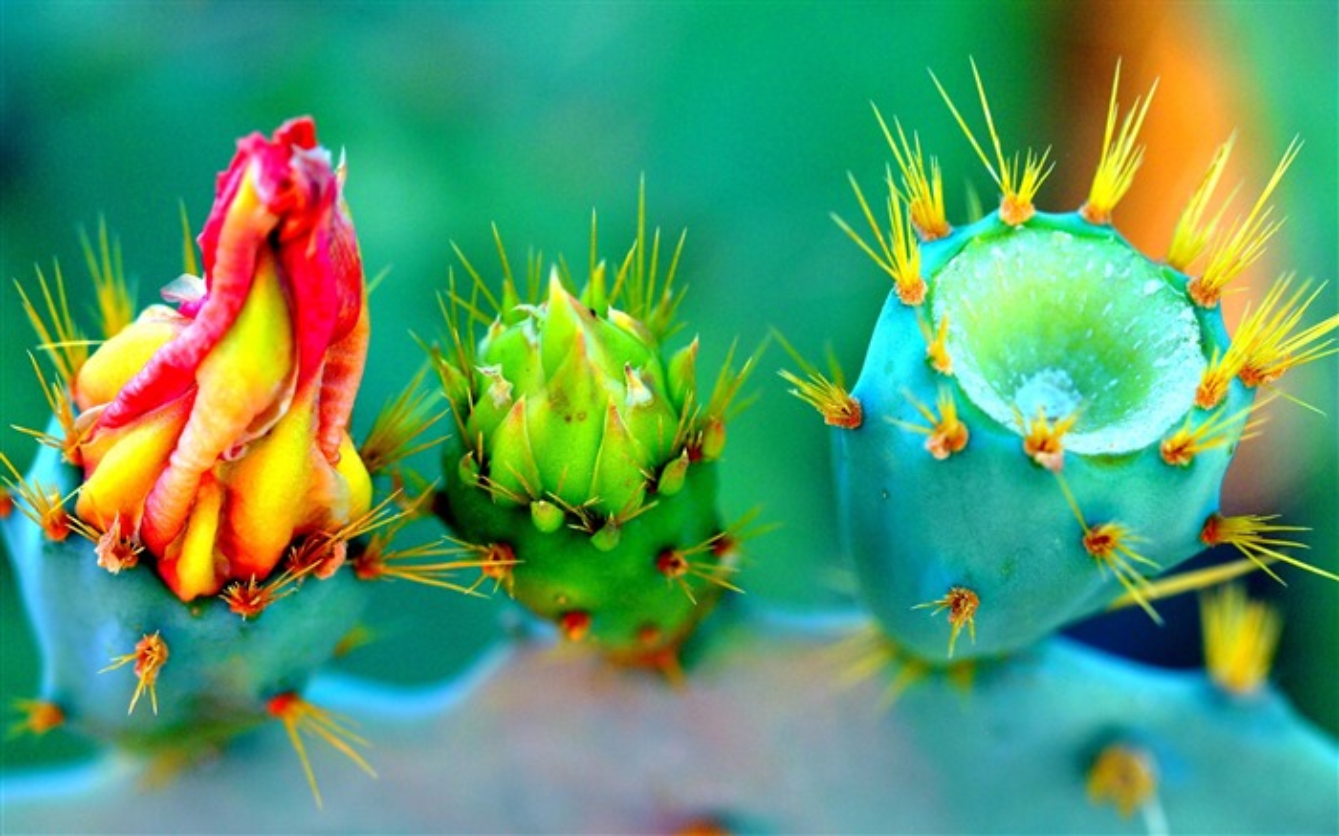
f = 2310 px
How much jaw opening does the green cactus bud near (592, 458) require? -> 2.7 cm
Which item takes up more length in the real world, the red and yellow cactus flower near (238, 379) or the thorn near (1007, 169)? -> the red and yellow cactus flower
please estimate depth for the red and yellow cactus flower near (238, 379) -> 19.6 cm
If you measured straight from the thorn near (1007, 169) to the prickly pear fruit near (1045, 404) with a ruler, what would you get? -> 2.3 cm
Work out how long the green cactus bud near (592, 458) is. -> 3.9 cm
